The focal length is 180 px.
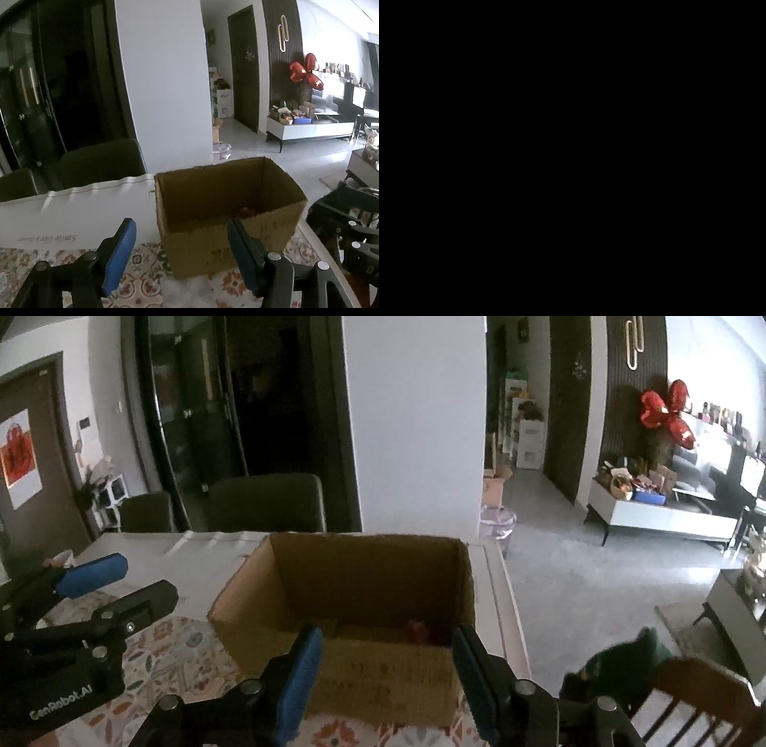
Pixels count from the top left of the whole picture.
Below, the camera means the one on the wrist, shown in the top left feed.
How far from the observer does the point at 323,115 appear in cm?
233.9

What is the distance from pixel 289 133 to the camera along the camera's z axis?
2.01 metres

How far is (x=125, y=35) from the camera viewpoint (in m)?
0.97

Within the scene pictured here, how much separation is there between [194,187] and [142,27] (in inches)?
46.36

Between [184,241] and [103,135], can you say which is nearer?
[184,241]

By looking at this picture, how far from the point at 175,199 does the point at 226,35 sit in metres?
3.59

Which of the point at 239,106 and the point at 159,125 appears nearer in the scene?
the point at 159,125

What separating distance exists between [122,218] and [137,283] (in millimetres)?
195

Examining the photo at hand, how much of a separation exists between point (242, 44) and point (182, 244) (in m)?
3.16

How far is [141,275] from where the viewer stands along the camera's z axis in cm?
28.4

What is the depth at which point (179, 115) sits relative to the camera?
1.33 metres

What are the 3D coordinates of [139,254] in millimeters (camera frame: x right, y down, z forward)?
(-107, 212, 330)

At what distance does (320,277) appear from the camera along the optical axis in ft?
0.16

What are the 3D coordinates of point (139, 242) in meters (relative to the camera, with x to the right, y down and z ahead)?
(-0.113, 0.197, 0.360)

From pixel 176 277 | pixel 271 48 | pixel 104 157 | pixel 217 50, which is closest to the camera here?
pixel 176 277

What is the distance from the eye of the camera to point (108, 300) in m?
0.23

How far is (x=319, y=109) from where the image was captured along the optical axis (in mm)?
2305
